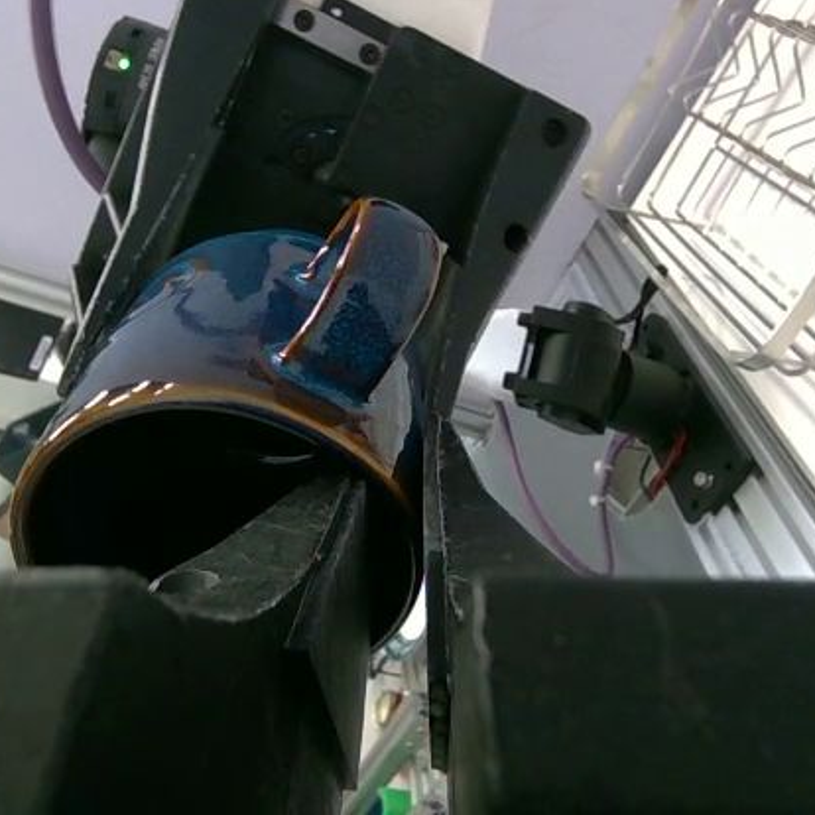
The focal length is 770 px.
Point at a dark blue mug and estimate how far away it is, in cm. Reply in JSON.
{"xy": [254, 373], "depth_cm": 11.5}
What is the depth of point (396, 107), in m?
0.208
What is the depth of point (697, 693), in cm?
3.0
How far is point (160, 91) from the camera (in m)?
0.181
